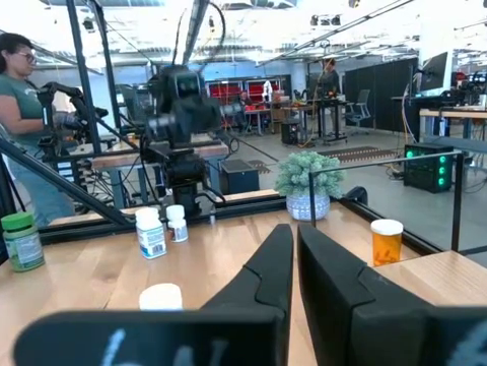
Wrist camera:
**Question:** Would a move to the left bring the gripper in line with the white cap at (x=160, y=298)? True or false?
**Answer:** true

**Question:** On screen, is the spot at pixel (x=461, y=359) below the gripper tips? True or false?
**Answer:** True.

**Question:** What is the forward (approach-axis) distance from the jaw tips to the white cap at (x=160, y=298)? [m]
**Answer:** Looks like 0.158 m.

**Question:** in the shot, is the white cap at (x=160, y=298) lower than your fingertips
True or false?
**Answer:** True.

